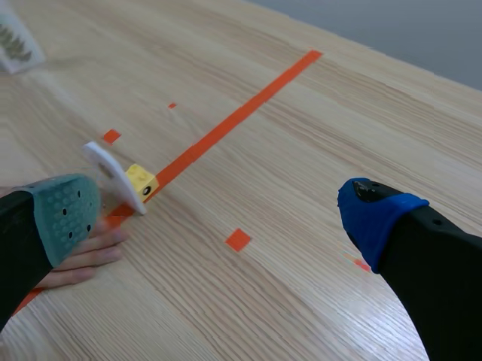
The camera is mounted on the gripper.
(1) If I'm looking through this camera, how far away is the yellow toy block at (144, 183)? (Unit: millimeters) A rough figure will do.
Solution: About 311 mm from the camera.
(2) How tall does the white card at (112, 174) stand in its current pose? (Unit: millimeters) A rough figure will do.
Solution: I'd say 77 mm.
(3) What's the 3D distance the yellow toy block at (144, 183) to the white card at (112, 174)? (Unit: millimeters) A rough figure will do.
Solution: The distance is about 38 mm.
